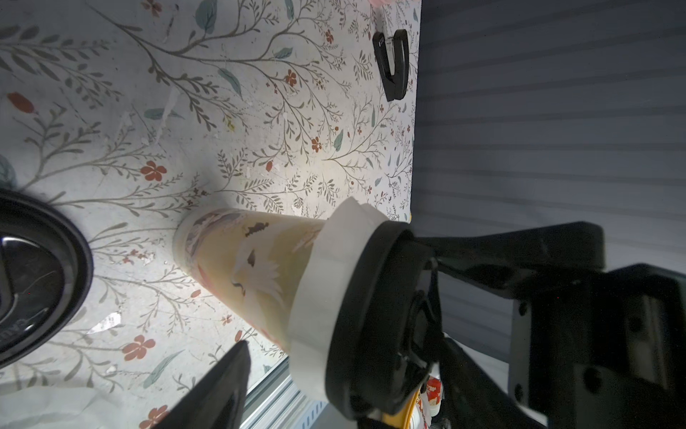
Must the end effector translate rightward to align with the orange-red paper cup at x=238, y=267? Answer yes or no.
no
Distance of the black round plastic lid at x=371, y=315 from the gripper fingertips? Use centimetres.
about 2.8 centimetres
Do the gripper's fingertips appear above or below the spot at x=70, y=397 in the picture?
above
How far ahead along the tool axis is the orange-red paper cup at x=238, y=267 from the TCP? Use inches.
about 1.5 inches
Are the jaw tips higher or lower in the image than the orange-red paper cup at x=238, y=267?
lower
